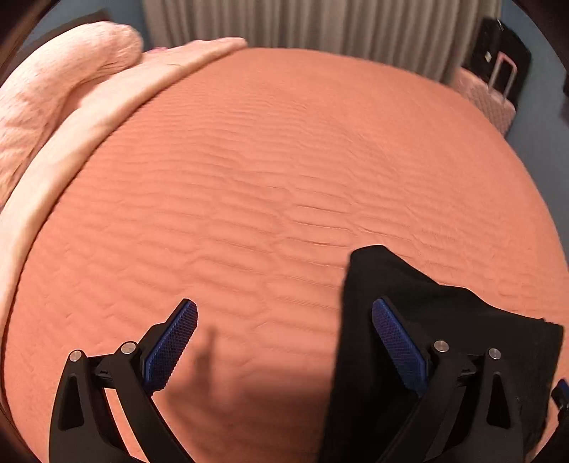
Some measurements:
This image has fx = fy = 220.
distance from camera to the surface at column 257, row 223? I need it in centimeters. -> It's about 18.2 centimetres away.
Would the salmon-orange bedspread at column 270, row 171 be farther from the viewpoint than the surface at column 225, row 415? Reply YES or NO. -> YES
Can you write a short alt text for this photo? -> A robot gripper's black fingers reach over a bed where a dark cloth item lies.
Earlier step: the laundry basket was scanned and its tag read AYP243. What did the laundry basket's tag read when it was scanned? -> The laundry basket's tag read AYP243.
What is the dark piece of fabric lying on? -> The dark fabric is lying on an orange quilted bedspread.
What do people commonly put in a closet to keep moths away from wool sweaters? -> Cedar blocks or mothballs
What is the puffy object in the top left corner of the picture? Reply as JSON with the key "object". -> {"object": "pillow"}
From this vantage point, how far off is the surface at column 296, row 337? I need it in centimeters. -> Maybe 13.7 centimetres.
